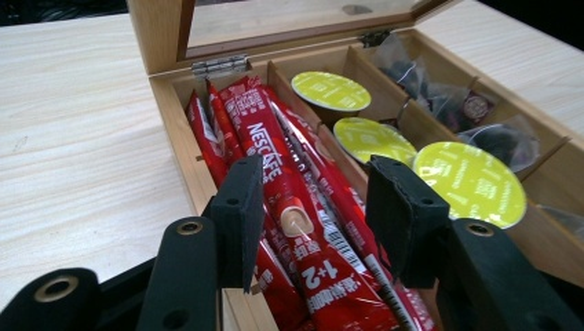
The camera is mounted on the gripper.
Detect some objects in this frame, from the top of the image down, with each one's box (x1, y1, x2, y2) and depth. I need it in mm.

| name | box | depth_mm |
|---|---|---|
| wooden compartment box | [128, 0, 584, 330] | 146 |
| clear plastic packet | [373, 34, 427, 99] | 227 |
| red coffee stick packet | [205, 79, 244, 166] | 162 |
| clear plastic packet | [427, 83, 494, 132] | 214 |
| red coffee stick packet | [225, 87, 398, 330] | 107 |
| red coffee stick packet | [186, 90, 227, 188] | 159 |
| red coffee stick packet | [267, 90, 435, 331] | 119 |
| clear plastic packet | [459, 116, 540, 172] | 183 |

